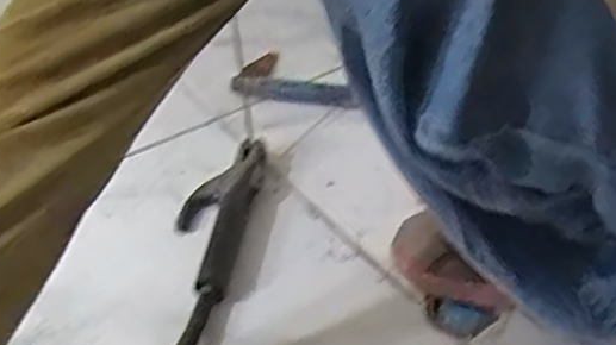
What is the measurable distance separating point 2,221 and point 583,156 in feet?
0.887

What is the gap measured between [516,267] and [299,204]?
299mm

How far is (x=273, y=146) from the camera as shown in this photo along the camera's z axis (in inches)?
30.90

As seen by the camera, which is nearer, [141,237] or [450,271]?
[450,271]

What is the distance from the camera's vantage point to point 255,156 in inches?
28.22

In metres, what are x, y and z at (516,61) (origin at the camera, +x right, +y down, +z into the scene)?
(0.084, -0.045, 0.286)

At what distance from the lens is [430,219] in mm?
621

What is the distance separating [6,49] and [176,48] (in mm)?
79

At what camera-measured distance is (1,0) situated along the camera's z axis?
1211mm

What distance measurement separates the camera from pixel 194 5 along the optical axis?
30.6 cm

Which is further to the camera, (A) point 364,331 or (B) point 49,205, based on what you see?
(A) point 364,331

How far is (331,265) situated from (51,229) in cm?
32.9

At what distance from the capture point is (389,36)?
0.275 m

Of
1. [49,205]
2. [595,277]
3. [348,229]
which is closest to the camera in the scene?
[49,205]

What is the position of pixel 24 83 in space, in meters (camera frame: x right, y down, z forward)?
(-0.129, -0.040, 0.323)

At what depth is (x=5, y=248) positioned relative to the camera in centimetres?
34.7

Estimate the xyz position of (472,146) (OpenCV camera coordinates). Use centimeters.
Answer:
(7.1, -1.1, 30.6)

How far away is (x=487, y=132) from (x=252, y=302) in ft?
1.156

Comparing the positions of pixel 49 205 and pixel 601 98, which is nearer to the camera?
pixel 601 98

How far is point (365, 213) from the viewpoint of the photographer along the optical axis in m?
0.685

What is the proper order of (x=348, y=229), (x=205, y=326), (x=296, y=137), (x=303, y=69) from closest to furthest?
(x=205, y=326) → (x=348, y=229) → (x=296, y=137) → (x=303, y=69)

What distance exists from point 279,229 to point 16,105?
38.3 centimetres

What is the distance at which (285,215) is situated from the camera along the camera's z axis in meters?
0.697
